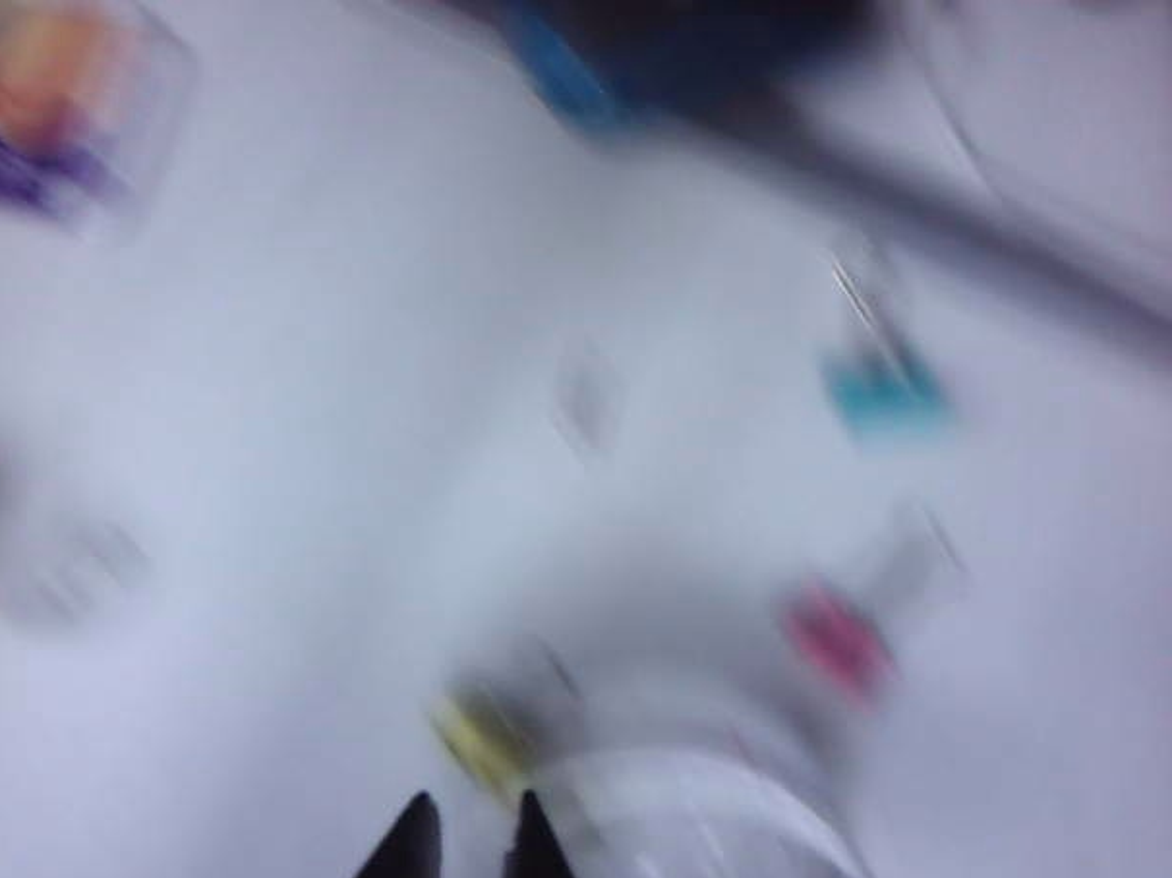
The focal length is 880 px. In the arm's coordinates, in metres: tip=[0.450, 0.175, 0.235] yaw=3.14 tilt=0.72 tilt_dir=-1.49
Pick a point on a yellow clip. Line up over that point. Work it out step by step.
Yellow clip: pixel (486, 735)
Where the gripper would land: (576, 688)
Error right in the picture ≈ -0.023 m
Error up in the picture ≈ -0.012 m
Picture right, in the arm's axes = (cos(yaw), sin(yaw)) = (cos(3.14), sin(3.14)) = (-1.000, 0.002)
Picture up, in the arm's axes = (-sin(yaw), cos(yaw)) = (-0.002, -1.000)
Move = error right × picture right + error up × picture up = -0.023 × (-1.000, 0.002) + (-0.012) × (-0.002, -1.000) = (0.023, 0.012) m
Target = tip + move = (0.450, 0.175) + (0.023, 0.012) = (0.473, 0.187) m
Distance to move = √(0.023² + 0.012²) = 0.026 m
Lined up to begin with (within 0.02 m)? 0.026 ≥ 0.02, so no
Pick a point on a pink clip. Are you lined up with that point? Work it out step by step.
Pink clip: pixel (836, 639)
Where the gripper would land: (576, 688)
Error right in the picture ≈ 0.067 m
Error up in the picture ≈ 0.015 m
Picture right, in the arm's axes = (cos(yaw), sin(yaw)) = (cos(3.14), sin(3.14)) = (-1.000, 0.002)
Picture up, in the arm's axes = (-sin(yaw), cos(yaw)) = (-0.002, -1.000)
Move = error right × picture right + error up × picture up = 0.067 × (-1.000, 0.002) + 0.015 × (-0.002, -1.000) = (-0.067, -0.015) m
Target = tip + move = (0.450, 0.175) + (-0.067, -0.015) = (0.383, 0.160) m
Distance to move = √((-0.067)² + (-0.015)²) = 0.069 m
Lined up (within 0.02 m)? 0.069 ≥ 0.02, so no
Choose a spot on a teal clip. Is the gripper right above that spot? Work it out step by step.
Teal clip: pixel (886, 393)
Where the gripper would land: (576, 688)
Error right in the picture ≈ 0.083 m
Error up in the picture ≈ 0.080 m
Picture right, in the arm's axes = (cos(yaw), sin(yaw)) = (cos(3.14), sin(3.14)) = (-1.000, 0.002)
Picture up, in the arm's axes = (-sin(yaw), cos(yaw)) = (-0.002, -1.000)
Move = error right × picture right + error up × picture up = 0.083 × (-1.000, 0.002) + 0.080 × (-0.002, -1.000) = (-0.083, -0.080) m
Target = tip + move = (0.450, 0.175) + (-0.083, -0.080) = (0.367, 0.095) m
Distance to move = √((-0.083)² + (-0.080)²) = 0.115 m
Lined up (within 0.02 m)? 0.115 ≥ 0.02, so no
